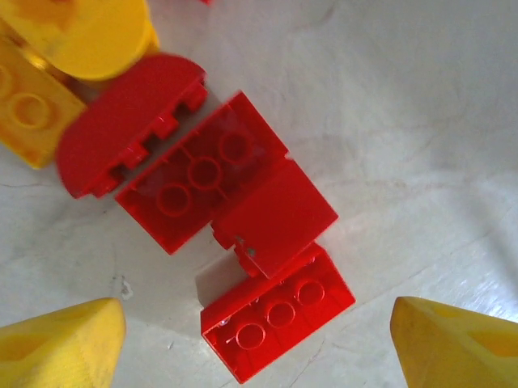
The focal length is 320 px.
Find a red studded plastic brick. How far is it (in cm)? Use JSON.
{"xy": [251, 326], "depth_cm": 14.0}
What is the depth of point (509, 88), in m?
0.171
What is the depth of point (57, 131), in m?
0.120
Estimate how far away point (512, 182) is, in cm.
17.8
